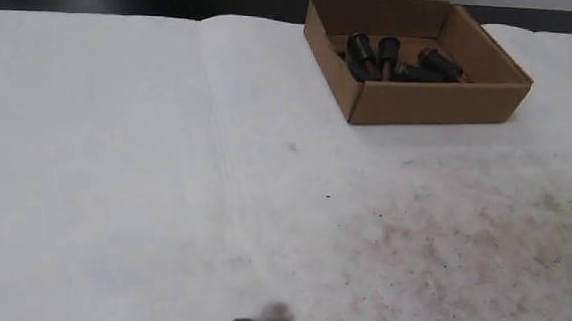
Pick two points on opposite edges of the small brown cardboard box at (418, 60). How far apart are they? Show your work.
Actual size ≈ 17.3 cm
Edges: (317, 60), (513, 60)
Size in pixels = 513 - 317 = 196 px
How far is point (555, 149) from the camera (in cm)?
42.8
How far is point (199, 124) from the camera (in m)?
0.38
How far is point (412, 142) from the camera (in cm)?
40.6
